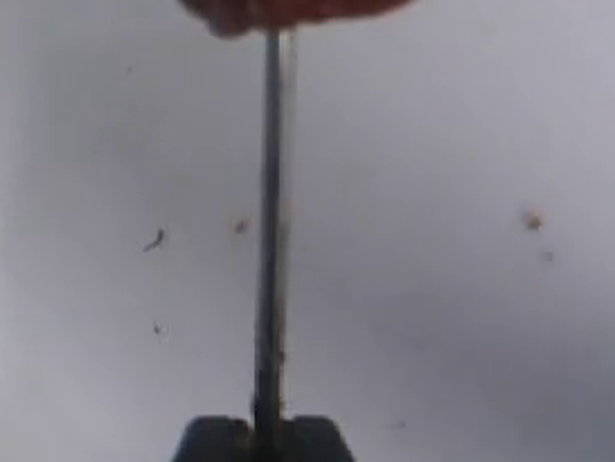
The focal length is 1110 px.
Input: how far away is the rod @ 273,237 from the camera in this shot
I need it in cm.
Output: 16.3
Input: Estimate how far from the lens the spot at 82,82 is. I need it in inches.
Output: 7.6
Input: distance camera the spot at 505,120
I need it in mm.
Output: 132
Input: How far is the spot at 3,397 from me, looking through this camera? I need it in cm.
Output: 22.5
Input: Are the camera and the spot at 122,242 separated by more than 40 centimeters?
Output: No
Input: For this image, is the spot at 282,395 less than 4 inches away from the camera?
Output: No
